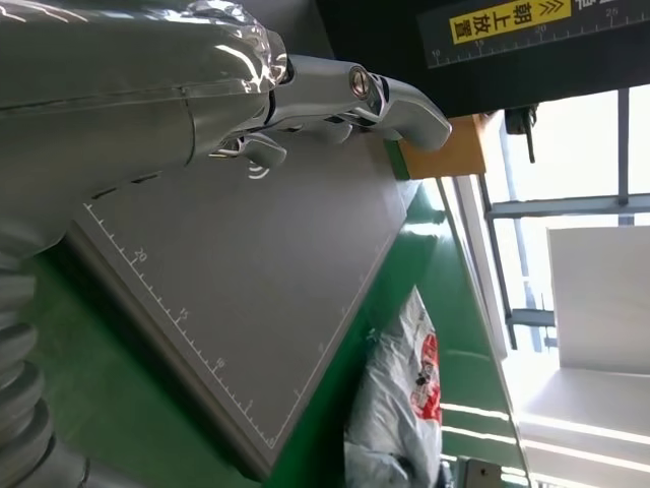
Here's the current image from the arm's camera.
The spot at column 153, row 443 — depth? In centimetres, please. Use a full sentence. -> The distance between the lens and the spot at column 153, row 443 is 27.4 cm.
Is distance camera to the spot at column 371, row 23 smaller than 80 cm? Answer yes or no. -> Yes.
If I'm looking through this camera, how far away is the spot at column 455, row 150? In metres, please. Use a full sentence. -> Relative to the camera, the spot at column 455, row 150 sits at a depth of 0.583 m.
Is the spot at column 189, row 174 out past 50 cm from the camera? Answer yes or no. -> No.
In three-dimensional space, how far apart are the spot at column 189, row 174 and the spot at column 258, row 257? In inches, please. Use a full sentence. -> Taking depth into account, the spot at column 189, row 174 and the spot at column 258, row 257 are 3.3 in apart.
